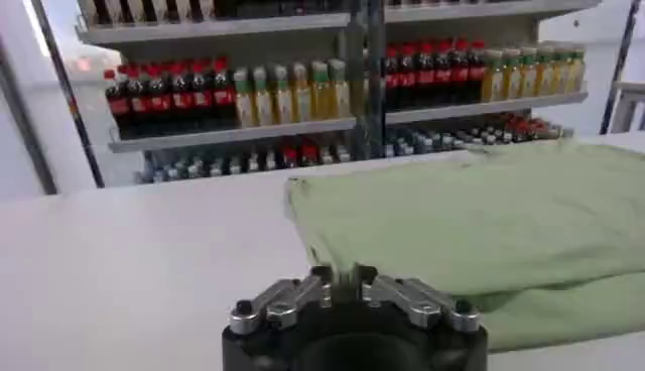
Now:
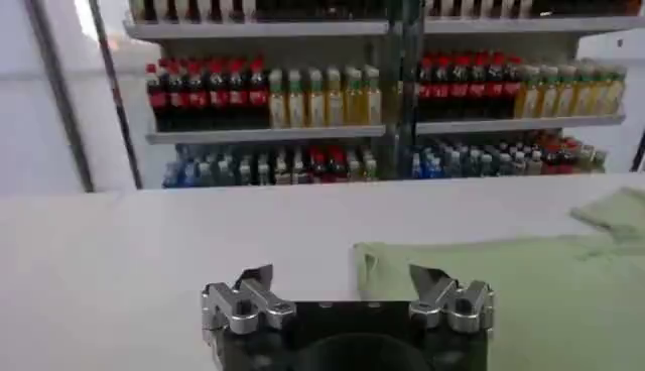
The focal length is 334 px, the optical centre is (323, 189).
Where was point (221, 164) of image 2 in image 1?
[190, 169]
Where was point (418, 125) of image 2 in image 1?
[388, 115]
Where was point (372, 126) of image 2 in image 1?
[342, 119]
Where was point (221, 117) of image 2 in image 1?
[186, 120]
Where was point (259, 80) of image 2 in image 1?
[223, 79]
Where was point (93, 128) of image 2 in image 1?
[56, 144]
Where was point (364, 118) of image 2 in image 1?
[333, 111]
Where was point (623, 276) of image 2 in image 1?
[583, 232]
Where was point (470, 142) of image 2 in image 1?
[442, 130]
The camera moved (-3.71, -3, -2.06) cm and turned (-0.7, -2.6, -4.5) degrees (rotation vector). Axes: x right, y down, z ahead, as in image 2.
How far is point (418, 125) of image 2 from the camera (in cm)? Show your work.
Match in image 1: (388, 115)
Lens distortion: small
Without the rotation = (388, 115) rotated by (0.7, 2.6, 4.5) degrees = (410, 116)
Shift in y = 116 - 125 = -9 px, too small to triangulate
Depth ~ 126.8 cm
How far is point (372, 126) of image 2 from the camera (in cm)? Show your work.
Match in image 1: (342, 119)
Lens distortion: small
Without the rotation = (342, 119) rotated by (0.7, 2.6, 4.5) degrees = (363, 117)
Shift in x = 363 - 372 = -9 px, too small to triangulate
Depth ~ 126.4 cm
